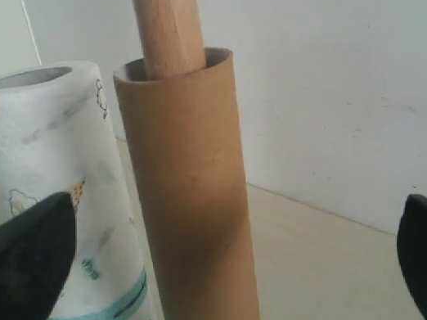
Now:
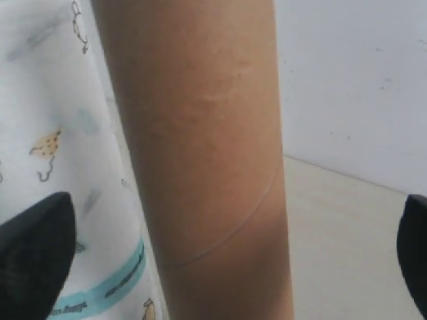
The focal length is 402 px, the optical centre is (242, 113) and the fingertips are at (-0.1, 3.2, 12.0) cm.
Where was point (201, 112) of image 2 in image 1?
[188, 183]
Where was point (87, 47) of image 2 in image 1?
[107, 113]
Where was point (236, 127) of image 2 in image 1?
[213, 191]
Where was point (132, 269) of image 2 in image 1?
[136, 295]
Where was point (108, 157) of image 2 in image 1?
[119, 200]
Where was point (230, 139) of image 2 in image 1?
[208, 199]
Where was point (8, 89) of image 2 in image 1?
[48, 150]
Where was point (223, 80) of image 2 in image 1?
[202, 163]
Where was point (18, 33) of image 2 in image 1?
[57, 108]
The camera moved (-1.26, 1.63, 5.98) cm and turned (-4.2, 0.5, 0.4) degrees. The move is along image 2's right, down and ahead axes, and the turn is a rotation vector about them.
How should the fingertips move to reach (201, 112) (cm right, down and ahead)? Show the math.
Same point in image 1: (188, 183)
Lens distortion: small
With the camera's turn undone = (188, 183) rotated by (4.2, -0.5, -0.4) degrees = (185, 153)
Disparity in y = 153 - 112 = 41 px
Pixels from centre = 153 - 113 = 40 px
Depth = (focal length * move down - pixels from centre * move ahead) / disparity = (402 * 1.63 - 40 * 5.98) / 41 = (655.26 - 239.2) / 41 = 416.06 / 41 = 10.1 cm
Right of the camera = (x - centre x) * depth / focal length = (201 - 242) * 10.1 / 402 = -1.0 cm
Down from the camera = (y - centre y) * depth / focal length = (112 - 113) * 10.1 / 402 = 0.0 cm
Offset = (right, down, depth) - fingertips = (-1.0, 0.0, 10.1) - (-0.1, 3.2, 12.0) = (-0.9, -3.2, -1.9) cm
Is that point where the fingertips would close? no
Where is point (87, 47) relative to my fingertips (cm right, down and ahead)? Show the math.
Same point in image 1: (107, 113)
Lens distortion: small
With the camera's turn undone = (107, 113) rotated by (4.2, -0.5, -0.4) degrees = (103, 84)
Disparity in y = 84 - 47 = 37 px
Pixels from centre = 84 - 113 = -29 px
Depth = (focal length * move down - pixels from centre * move ahead) / disparity = (402 * 1.63 - (-29) * 5.98) / 37 = (655.26 - (-173.42)) / 37 = 828.68 / 37 = 22.4 cm
Right of the camera = (x - centre x) * depth / focal length = (87 - 242) * 22.4 / 402 = -8.6 cm
Down from the camera = (y - centre y) * depth / focal length = (47 - 113) * 22.4 / 402 = -3.7 cm
Offset = (right, down, depth) - fingertips = (-8.6, -3.7, 22.4) - (-0.1, 3.2, 12.0) = (-8.5, -6.9, 10.4) cm
Is that point where the fingertips would close? no
